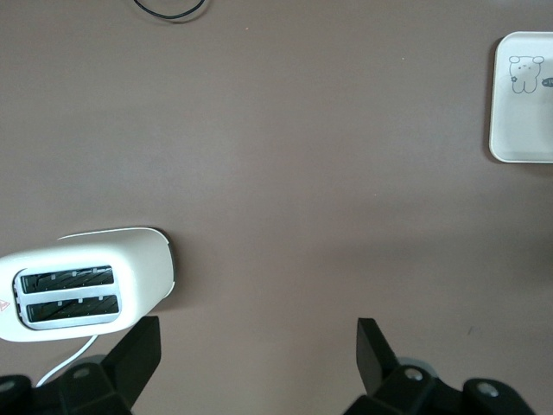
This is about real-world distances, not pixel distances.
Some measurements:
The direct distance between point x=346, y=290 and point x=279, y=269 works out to thirteen centimetres.
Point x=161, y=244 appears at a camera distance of fifty-seven centimetres.
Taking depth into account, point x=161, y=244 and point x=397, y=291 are forty-three centimetres apart.
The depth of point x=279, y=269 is sixty-one centimetres.
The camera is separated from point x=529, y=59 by fifty-eight centimetres.
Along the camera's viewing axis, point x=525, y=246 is sixty-one centimetres out.
